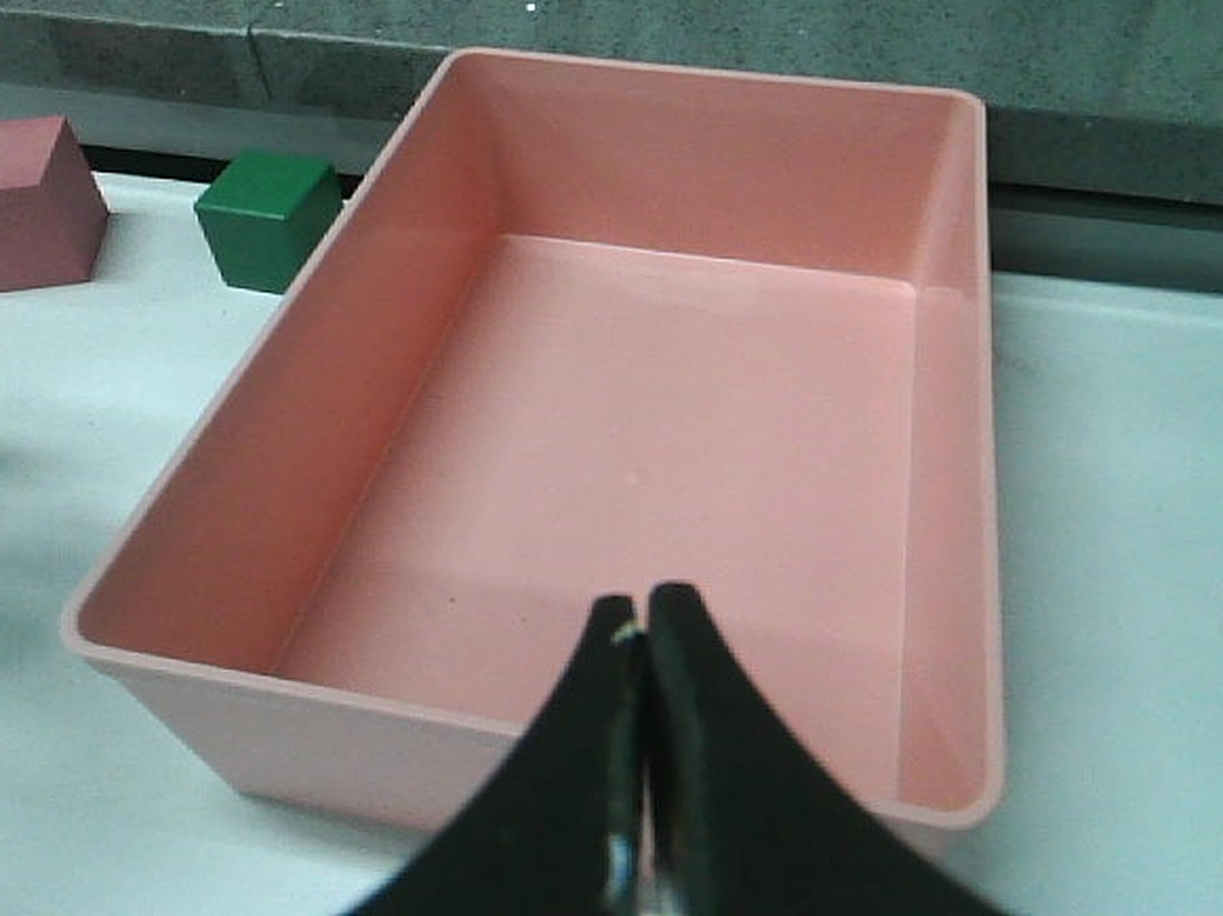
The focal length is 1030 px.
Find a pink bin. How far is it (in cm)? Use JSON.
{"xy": [632, 327], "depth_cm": 49.3}
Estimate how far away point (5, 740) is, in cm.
35.3
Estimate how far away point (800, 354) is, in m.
0.481
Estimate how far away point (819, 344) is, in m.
0.485
